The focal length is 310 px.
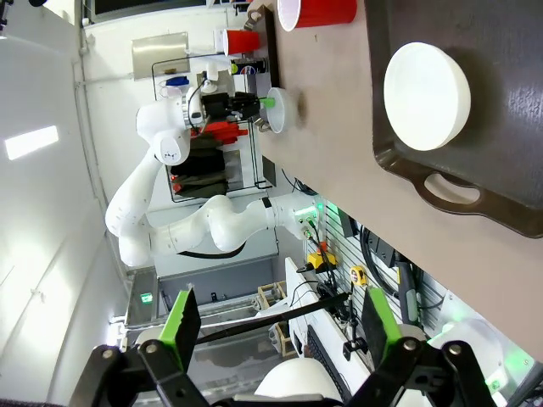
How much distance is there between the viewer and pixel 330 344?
3.470 feet

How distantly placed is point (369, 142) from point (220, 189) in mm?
3813

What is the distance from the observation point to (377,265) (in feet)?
2.564

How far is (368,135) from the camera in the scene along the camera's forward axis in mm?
475

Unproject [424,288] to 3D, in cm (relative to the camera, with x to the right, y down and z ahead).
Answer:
(32.8, 17.3, 60.9)

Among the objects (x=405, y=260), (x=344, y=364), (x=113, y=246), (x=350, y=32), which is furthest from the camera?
(x=113, y=246)

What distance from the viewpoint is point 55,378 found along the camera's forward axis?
1793 millimetres

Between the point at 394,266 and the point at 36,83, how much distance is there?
298.4 centimetres

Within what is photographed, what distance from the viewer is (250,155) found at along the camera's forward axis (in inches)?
167.80

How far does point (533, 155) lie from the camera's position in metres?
0.204

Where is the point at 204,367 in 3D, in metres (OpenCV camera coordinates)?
(-0.838, 1.845, 3.219)

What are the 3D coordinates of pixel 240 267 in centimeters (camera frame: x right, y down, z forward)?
(-58.2, 95.2, 502.2)

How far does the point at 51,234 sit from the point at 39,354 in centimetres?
108.6

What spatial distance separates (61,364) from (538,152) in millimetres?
3081

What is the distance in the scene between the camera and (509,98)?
21.5 centimetres

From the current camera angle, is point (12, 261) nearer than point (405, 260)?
No

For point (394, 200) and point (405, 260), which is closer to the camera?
point (394, 200)

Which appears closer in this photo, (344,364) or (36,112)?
(344,364)

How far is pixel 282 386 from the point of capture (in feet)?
1.309

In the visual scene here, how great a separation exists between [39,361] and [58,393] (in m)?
0.384

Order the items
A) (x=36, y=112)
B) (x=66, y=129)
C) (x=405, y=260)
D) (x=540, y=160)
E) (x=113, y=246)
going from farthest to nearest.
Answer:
1. (x=113, y=246)
2. (x=66, y=129)
3. (x=36, y=112)
4. (x=405, y=260)
5. (x=540, y=160)

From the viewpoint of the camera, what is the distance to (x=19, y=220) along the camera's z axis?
5.803 ft

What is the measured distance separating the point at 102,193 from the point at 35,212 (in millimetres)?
1625
